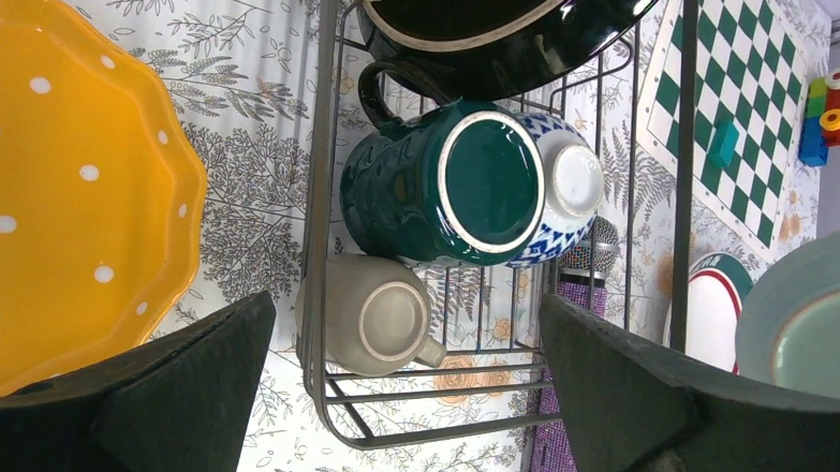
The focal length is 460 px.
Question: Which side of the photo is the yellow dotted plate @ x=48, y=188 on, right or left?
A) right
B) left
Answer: B)

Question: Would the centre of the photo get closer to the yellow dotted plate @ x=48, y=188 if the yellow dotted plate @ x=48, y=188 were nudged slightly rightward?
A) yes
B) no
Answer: A)

